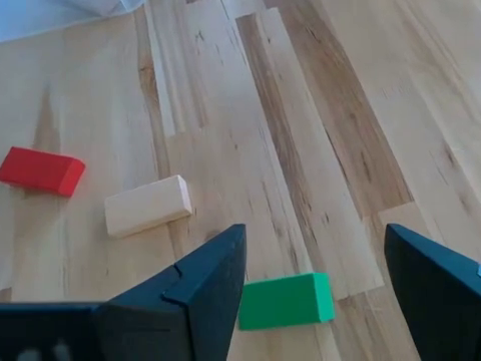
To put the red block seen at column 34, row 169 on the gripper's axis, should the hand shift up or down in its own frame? down
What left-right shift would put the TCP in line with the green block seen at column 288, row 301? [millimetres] left 12 mm
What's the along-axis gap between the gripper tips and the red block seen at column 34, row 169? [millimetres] 152 mm
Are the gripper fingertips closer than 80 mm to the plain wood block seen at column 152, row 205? no
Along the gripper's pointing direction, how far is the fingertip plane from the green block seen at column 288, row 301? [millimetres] 73 mm
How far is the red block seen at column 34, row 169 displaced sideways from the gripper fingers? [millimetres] left 219 mm
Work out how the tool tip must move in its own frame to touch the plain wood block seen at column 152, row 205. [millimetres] left 114 mm, then down 47 mm, then forward 126 mm
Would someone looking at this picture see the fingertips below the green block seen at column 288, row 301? no
